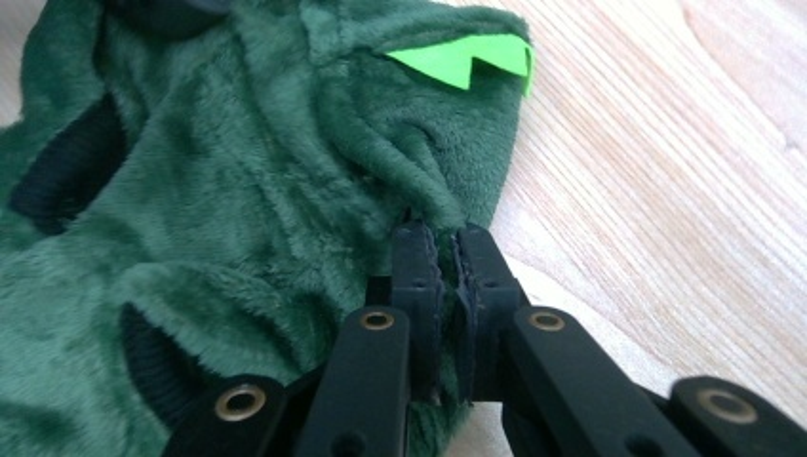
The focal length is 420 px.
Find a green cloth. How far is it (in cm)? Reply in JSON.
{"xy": [295, 138], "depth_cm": 10.3}
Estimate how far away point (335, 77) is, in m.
0.105
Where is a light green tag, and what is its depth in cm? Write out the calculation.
Location: (440, 61)
Edges: (391, 53), (531, 65)
Size in the image = sqrt((531 - 391)^2 + (65 - 53)^2) = 141 px
True size ≈ 3.4 cm
Depth = focal length * true size / size in the image = 420 * 3.4 / 141 = 10.1 cm
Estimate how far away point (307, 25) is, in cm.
10.9
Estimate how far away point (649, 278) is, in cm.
12.3
